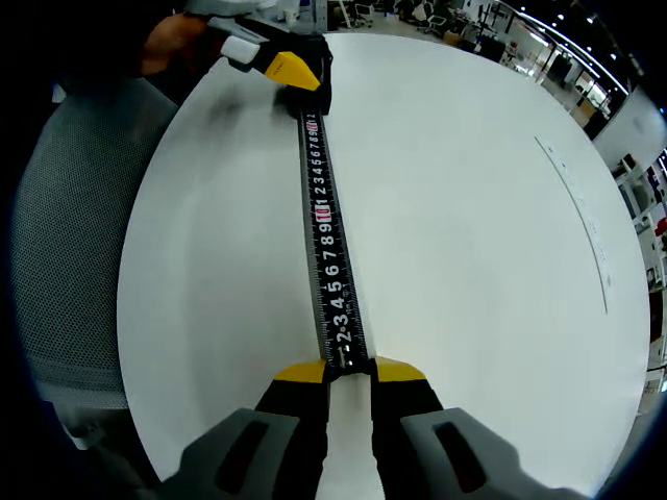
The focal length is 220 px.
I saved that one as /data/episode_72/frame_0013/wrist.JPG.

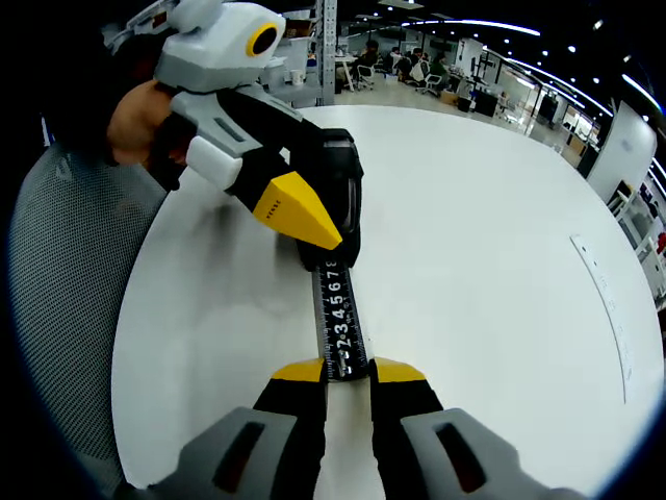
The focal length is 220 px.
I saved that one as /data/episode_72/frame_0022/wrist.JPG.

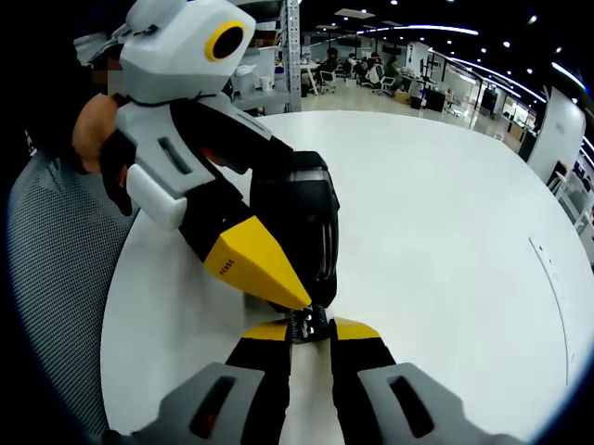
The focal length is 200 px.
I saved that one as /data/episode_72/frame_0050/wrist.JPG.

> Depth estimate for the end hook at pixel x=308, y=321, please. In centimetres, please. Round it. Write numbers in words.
Eleven centimetres
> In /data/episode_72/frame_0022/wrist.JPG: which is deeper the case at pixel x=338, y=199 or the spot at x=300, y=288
The spot at x=300, y=288
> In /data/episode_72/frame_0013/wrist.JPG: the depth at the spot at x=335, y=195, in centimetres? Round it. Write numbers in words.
Fifteen centimetres
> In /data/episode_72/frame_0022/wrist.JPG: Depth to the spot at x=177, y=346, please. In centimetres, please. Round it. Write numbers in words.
Twelve centimetres
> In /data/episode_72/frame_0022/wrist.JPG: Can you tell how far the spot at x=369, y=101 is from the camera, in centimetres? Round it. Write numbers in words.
Two hundred eighty-three centimetres
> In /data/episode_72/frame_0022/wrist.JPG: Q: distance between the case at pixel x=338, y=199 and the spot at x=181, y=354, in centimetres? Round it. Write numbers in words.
Sixteen centimetres
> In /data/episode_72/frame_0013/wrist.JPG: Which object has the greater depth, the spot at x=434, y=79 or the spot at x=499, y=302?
The spot at x=434, y=79
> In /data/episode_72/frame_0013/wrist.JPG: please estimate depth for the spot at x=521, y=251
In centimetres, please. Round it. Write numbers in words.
Fifteen centimetres
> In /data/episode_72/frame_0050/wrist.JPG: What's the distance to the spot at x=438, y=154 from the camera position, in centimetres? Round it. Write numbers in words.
Twenty-nine centimetres
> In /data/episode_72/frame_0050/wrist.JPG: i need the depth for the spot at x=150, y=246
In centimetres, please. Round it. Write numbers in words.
Seventeen centimetres
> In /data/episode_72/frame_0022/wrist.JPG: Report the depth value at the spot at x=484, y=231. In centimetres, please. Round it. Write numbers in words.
Nineteen centimetres
